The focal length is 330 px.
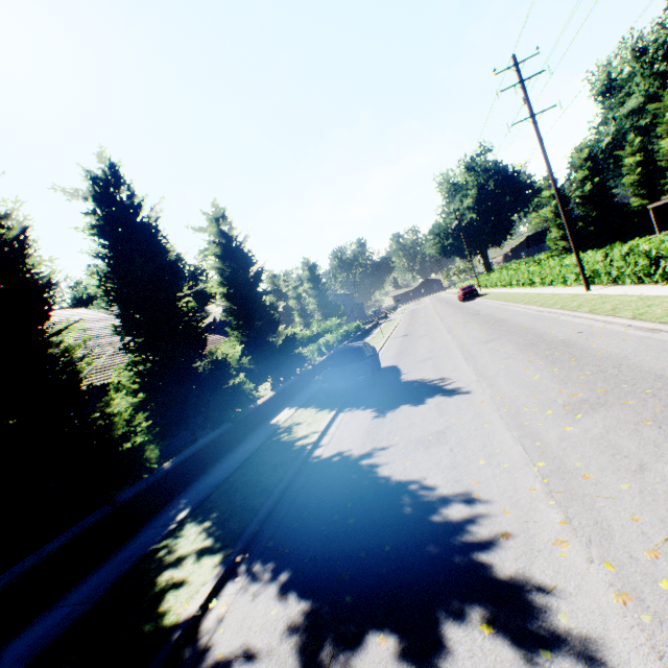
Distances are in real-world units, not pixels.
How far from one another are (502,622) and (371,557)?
1.62m

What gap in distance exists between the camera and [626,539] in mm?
3174

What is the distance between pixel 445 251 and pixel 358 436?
66.9 meters

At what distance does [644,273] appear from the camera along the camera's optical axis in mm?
13156

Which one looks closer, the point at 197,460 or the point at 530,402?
the point at 530,402

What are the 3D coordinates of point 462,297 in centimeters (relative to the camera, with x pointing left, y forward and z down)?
(-1422, 3684, -397)

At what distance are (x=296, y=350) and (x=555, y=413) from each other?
14583 mm

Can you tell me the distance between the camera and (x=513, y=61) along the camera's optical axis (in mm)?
16047

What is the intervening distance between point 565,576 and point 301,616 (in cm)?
265

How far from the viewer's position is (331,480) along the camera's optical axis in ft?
21.1

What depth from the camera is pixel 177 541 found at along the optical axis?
595 centimetres

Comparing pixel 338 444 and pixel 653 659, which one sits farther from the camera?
pixel 338 444

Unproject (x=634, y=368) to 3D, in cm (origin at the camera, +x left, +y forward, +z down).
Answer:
(-598, 666, 70)

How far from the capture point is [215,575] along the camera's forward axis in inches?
182

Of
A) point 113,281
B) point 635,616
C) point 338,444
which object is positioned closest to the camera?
point 635,616

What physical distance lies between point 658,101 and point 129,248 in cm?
7049

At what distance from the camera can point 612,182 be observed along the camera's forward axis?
54969 mm

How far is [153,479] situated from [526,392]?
28.8 feet

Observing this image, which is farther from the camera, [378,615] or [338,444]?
[338,444]

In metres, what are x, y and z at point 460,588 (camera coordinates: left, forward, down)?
(-1.24, 3.27, 2.49)

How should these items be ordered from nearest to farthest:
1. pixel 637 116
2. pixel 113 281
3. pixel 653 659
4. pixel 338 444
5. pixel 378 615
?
pixel 653 659 < pixel 378 615 < pixel 338 444 < pixel 113 281 < pixel 637 116

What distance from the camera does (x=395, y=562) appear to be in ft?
12.7

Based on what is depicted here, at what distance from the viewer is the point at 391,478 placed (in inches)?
226
